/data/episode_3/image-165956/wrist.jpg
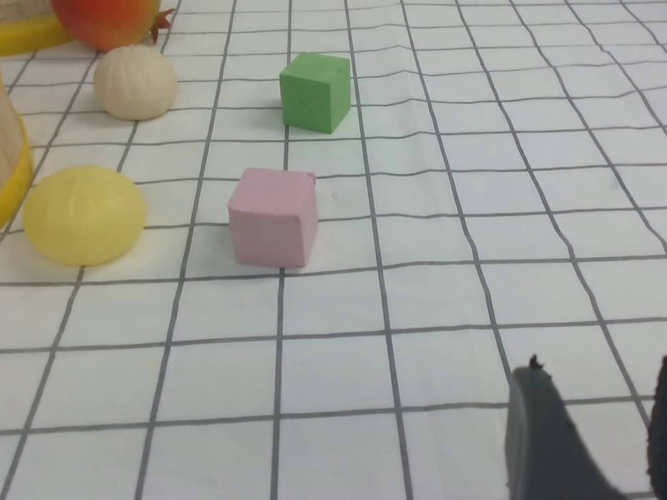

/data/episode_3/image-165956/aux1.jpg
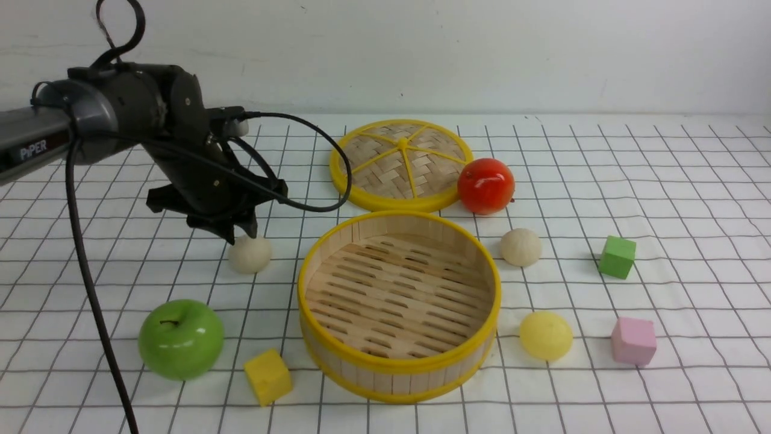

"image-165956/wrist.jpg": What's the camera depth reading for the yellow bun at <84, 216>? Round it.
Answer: The depth is 12 inches.
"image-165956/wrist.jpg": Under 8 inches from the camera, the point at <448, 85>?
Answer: no
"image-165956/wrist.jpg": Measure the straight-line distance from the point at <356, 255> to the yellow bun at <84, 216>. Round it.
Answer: My estimate is 5 inches.
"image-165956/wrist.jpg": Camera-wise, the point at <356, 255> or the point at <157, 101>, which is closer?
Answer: It's the point at <356, 255>.
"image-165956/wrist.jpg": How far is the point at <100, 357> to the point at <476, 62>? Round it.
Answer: The distance is about 13 inches.
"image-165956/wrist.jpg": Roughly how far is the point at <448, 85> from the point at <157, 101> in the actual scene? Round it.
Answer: My estimate is 8 inches.
